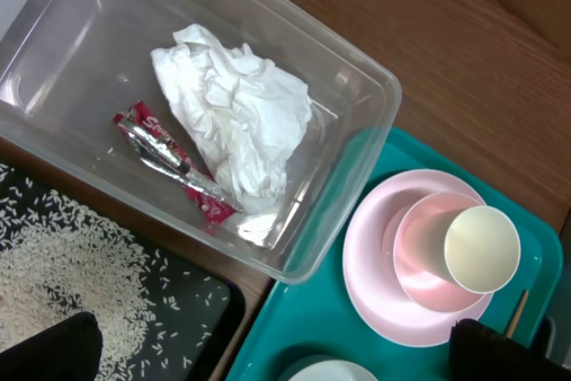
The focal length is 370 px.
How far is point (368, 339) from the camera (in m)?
0.39
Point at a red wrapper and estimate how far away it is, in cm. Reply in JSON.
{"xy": [216, 210], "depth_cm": 34.3}
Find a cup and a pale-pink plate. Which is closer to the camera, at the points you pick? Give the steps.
Cup: pixel (462, 246), depth ≈ 32.6 cm
Pale-pink plate: pixel (412, 326), depth ≈ 39.5 cm
Comparison: 32.6 < 39.5
Answer: cup
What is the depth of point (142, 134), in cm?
29.8
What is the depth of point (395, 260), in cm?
37.9
